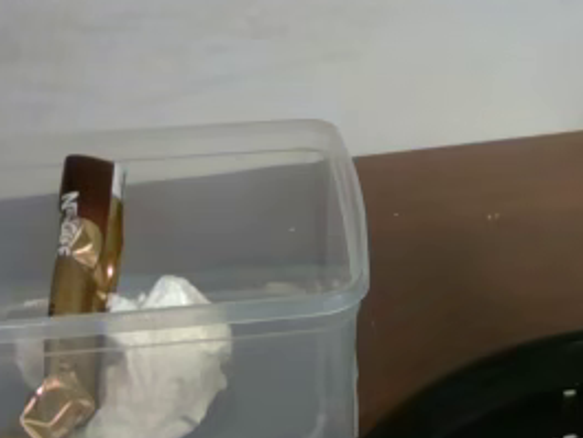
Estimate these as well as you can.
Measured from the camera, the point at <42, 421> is 28.2 cm away.
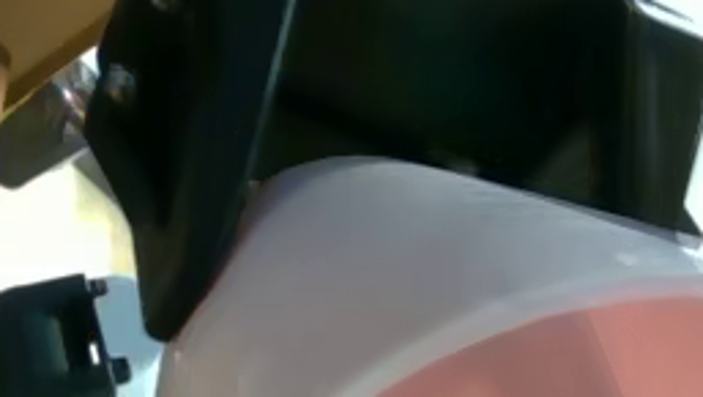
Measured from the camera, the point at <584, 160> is 17.0 cm away.
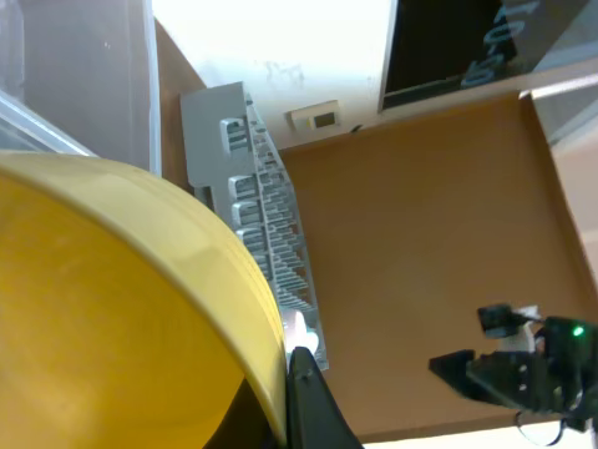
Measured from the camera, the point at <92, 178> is 7.5 cm away.
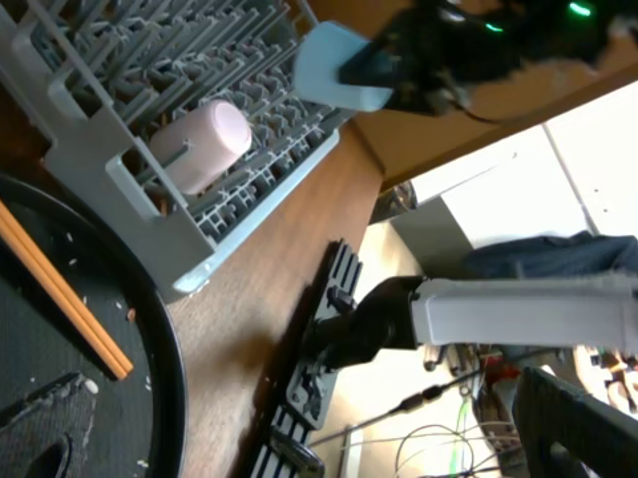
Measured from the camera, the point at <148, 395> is 37.0 cm away.
